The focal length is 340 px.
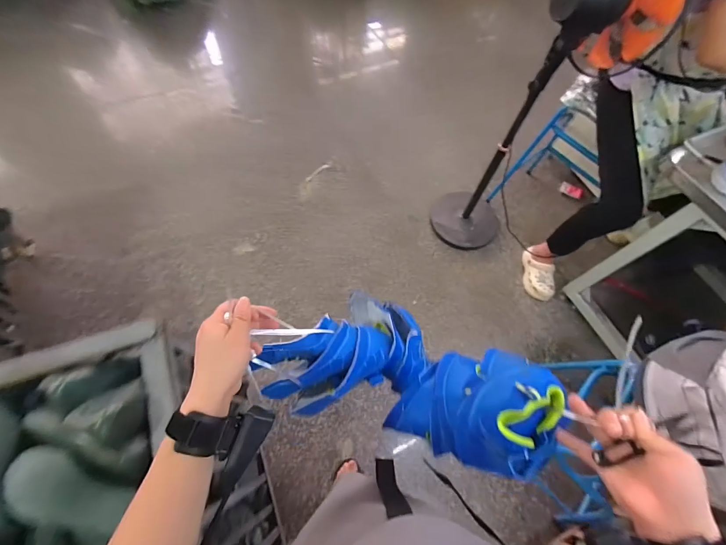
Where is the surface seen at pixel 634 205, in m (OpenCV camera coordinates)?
(0.890, -0.221, 1.098)

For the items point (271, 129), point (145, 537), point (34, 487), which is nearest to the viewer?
point (145, 537)

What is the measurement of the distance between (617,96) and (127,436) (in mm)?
1533

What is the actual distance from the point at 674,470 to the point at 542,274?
127.3cm

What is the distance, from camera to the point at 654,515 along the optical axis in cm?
30.2

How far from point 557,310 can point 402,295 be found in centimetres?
69.8

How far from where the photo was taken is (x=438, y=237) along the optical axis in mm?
1617

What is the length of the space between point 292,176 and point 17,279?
1.461 meters

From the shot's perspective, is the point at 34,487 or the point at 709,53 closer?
the point at 34,487

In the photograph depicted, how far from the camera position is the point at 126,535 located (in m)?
0.279

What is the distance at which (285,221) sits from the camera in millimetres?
1630

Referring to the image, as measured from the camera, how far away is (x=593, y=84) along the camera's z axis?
3.841 ft

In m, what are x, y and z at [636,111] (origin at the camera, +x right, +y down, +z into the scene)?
(0.842, -0.495, 1.031)

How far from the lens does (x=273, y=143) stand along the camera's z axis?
2208 millimetres

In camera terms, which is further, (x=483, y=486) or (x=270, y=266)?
(x=270, y=266)

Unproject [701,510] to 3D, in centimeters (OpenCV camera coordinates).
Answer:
(29.2, 20.5, 29.0)

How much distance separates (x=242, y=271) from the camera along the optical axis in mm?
1475

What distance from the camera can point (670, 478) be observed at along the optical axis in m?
0.309

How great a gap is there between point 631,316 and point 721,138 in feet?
2.679

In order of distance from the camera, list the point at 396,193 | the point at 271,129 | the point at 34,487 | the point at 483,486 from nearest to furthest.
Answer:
1. the point at 34,487
2. the point at 483,486
3. the point at 396,193
4. the point at 271,129

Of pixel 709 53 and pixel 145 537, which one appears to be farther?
pixel 709 53

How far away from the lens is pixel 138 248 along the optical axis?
5.165ft

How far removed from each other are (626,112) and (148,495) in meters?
1.451
